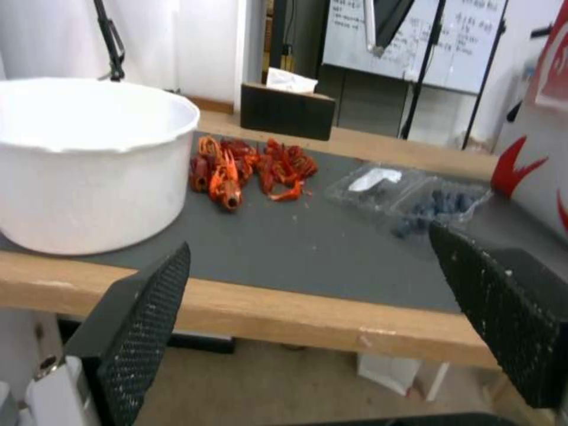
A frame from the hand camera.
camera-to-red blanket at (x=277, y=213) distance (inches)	not in view
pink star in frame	0
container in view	1
